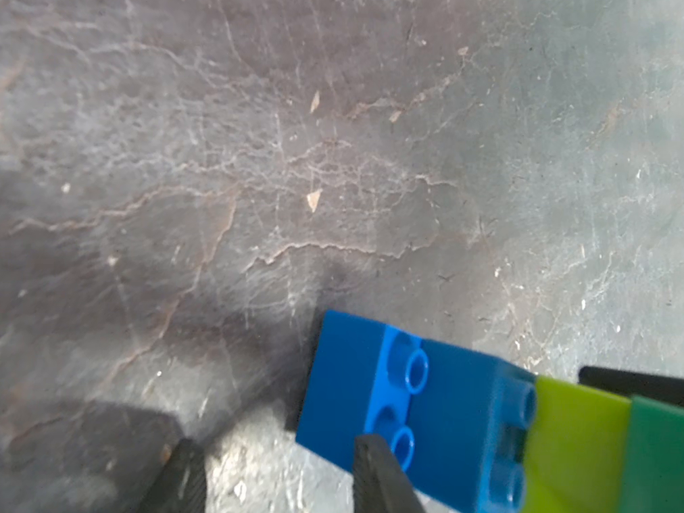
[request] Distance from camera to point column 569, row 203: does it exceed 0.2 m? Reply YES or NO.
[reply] YES.
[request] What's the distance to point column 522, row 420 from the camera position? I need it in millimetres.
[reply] 111 mm.
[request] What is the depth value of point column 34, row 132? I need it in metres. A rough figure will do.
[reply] 0.07 m.
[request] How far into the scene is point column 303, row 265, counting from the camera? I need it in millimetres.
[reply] 118 mm.
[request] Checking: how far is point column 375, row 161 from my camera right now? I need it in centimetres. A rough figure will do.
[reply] 14 cm.
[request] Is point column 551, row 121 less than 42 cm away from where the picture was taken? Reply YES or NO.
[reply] YES.
